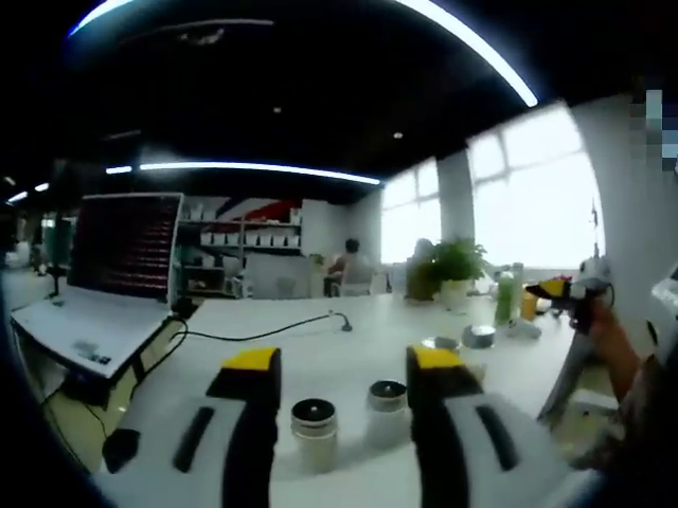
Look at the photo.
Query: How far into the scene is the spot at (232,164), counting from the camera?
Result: From the viewpoint of this photo, the spot at (232,164) is 3231 millimetres away.
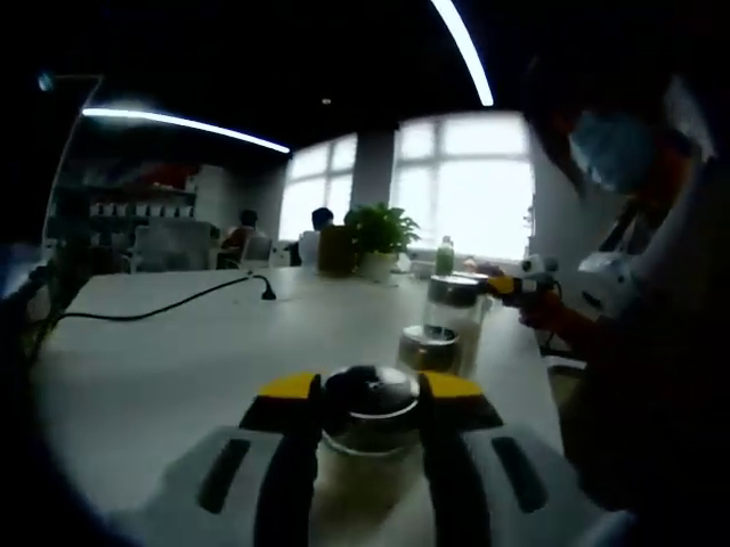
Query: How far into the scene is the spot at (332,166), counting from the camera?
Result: From the viewpoint of this photo, the spot at (332,166) is 3574 millimetres away.
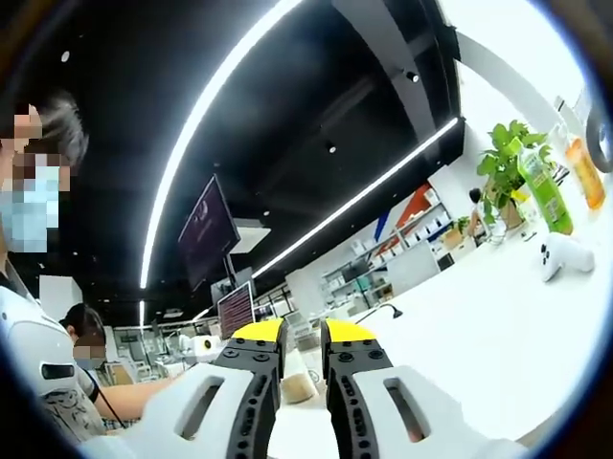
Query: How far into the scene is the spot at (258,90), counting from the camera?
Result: From the viewpoint of this photo, the spot at (258,90) is 1728 millimetres away.
